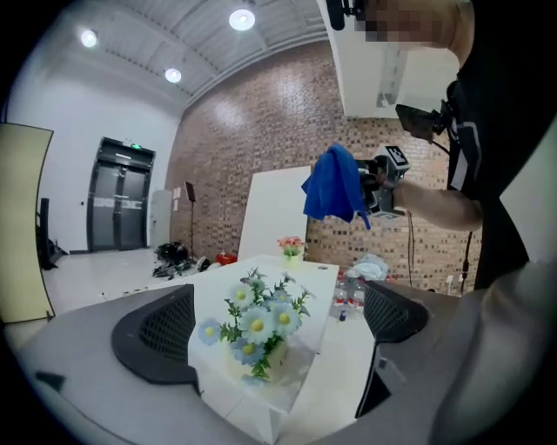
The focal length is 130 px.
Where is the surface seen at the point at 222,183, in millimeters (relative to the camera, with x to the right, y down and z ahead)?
(-1156, -732, 2361)

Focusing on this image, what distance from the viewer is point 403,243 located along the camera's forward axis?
121.5 cm

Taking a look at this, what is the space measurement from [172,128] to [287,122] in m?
4.864

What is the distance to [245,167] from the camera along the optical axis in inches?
84.27

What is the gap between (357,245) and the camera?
1425 mm

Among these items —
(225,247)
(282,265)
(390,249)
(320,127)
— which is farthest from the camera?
(225,247)

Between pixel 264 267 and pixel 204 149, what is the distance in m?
3.352

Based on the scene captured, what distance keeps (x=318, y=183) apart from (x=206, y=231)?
2.825 m

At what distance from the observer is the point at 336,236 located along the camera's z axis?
4.998ft

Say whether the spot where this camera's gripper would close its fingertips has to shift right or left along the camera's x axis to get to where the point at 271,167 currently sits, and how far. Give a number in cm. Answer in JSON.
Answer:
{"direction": "left", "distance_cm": 18.3}

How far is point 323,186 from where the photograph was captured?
20.7 centimetres

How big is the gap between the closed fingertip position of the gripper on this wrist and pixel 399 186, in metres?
0.255

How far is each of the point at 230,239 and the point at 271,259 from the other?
1548 mm

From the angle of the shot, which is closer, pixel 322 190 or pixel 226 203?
pixel 322 190

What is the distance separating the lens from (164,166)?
3.516 meters

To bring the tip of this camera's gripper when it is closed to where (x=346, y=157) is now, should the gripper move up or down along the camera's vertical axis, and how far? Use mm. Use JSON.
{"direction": "up", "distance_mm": 158}

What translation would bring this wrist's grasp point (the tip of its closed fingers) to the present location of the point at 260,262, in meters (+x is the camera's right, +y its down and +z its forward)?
(-0.156, 0.221, 0.756)

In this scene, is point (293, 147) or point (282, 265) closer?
point (282, 265)

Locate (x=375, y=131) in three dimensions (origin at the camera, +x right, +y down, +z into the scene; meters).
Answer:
(1.231, -1.196, 1.330)

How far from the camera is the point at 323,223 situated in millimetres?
1592

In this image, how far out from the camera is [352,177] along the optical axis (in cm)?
18.7

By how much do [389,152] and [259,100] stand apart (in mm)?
3091

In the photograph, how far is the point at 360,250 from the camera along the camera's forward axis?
1407 mm

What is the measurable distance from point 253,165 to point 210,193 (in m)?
1.155

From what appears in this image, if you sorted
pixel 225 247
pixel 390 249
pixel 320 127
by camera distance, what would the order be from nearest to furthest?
pixel 390 249
pixel 320 127
pixel 225 247

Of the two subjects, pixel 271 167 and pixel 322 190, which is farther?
pixel 271 167

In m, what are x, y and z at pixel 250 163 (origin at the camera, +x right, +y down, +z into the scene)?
(-0.548, -0.988, 2.107)
